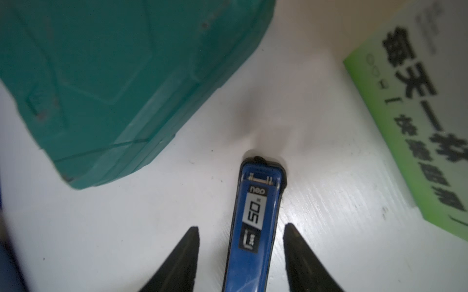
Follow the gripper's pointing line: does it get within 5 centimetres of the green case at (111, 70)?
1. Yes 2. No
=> 2
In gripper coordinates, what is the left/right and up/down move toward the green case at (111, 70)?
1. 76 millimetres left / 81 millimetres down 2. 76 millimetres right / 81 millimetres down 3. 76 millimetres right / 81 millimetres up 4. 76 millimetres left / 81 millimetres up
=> 4
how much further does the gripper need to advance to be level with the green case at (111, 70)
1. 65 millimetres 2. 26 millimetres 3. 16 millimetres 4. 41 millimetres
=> 4
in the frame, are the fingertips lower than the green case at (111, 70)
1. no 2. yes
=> 2
